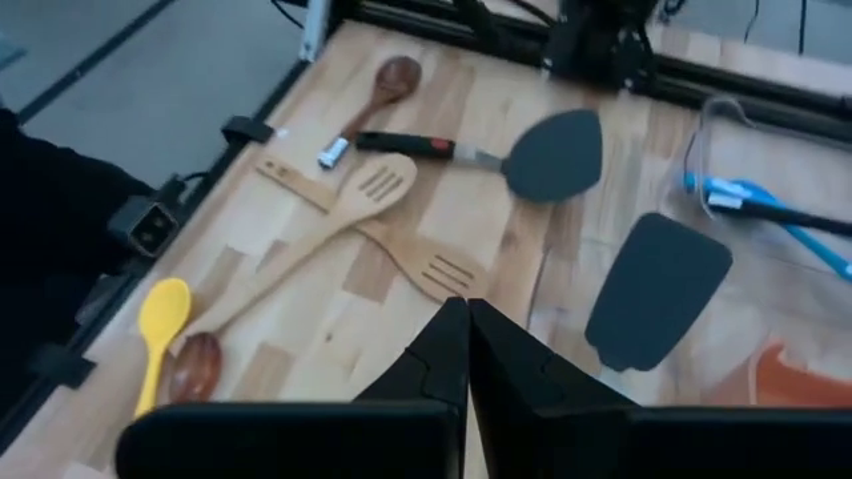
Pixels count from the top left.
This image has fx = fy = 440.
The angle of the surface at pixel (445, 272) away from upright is 89°.
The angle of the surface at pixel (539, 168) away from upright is 55°.
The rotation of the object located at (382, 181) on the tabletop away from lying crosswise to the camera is 50°.
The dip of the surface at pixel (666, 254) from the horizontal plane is 38°.
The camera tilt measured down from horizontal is 59°.
